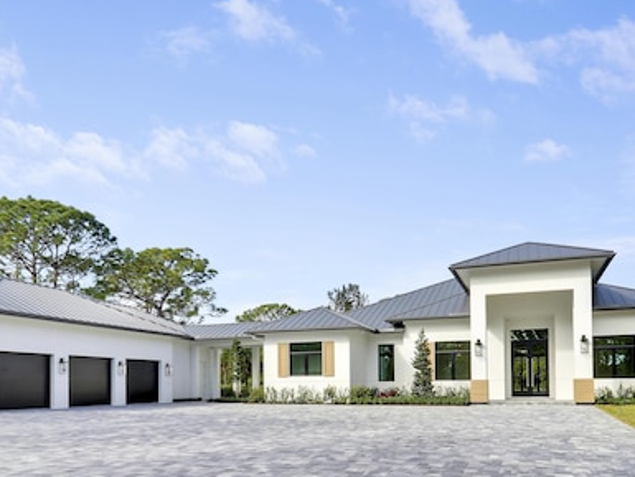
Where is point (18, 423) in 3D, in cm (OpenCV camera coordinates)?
(-715, 444, 1309)

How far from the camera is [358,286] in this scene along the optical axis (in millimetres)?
49857

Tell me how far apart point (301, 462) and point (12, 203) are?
2730 cm

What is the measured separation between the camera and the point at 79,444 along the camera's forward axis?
31.6 ft

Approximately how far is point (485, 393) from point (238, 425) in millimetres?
9773

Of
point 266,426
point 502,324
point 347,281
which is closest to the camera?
point 266,426

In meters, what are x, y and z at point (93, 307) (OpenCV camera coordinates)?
(-9.12, 2.85, 22.56)

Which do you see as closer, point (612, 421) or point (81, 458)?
point (81, 458)

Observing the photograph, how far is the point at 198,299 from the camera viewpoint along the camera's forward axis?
36.2 meters

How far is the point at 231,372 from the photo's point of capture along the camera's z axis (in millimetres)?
25427

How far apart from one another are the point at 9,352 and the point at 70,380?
2.84 metres

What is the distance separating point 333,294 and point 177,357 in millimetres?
25459

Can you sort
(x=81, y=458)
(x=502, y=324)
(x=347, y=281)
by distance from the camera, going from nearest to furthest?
1. (x=81, y=458)
2. (x=502, y=324)
3. (x=347, y=281)

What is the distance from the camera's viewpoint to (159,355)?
2419 centimetres

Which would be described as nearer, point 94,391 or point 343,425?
point 343,425

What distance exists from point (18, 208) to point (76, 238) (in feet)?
10.6

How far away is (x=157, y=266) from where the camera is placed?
1352 inches

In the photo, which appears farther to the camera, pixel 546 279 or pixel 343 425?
pixel 546 279

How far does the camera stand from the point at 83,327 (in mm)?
20096

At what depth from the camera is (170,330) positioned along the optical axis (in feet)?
82.7

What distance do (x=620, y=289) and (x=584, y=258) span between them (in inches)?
200

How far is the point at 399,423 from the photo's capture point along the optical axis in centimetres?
1292

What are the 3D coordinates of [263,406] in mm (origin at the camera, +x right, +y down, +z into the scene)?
(-1931, 5984, 19522)
